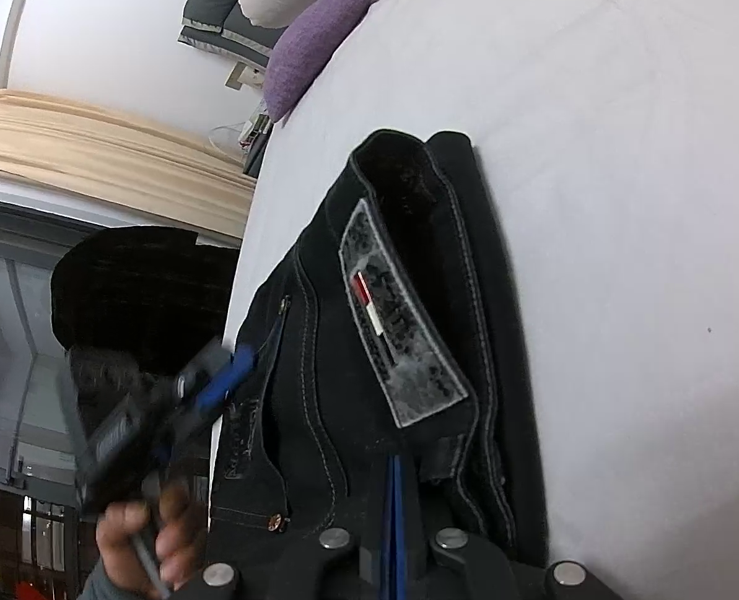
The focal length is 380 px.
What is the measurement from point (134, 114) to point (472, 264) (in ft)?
7.06

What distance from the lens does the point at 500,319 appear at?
13.7cm

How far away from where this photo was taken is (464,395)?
12.2 cm

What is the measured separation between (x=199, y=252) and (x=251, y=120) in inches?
35.72

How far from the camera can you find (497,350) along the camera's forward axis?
12.9cm

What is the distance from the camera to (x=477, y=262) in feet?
0.48

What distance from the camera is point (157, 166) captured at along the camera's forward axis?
1.52m

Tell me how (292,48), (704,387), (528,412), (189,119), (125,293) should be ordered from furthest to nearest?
(189,119), (125,293), (292,48), (528,412), (704,387)

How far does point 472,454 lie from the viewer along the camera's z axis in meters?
0.11

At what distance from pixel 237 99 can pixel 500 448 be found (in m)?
2.10

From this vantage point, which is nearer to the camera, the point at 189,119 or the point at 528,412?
the point at 528,412

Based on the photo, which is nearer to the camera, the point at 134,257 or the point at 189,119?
the point at 134,257

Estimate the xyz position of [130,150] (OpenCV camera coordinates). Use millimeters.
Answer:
(-1117, -743, 1451)

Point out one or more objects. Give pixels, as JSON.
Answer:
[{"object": "bed", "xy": [674, 245]}, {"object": "folded black pants", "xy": [428, 307]}]

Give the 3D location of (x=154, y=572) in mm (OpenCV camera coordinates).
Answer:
(-164, 189, 195)

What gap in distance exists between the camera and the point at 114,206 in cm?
134.7

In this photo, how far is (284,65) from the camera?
761 millimetres

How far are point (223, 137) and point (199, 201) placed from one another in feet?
1.73
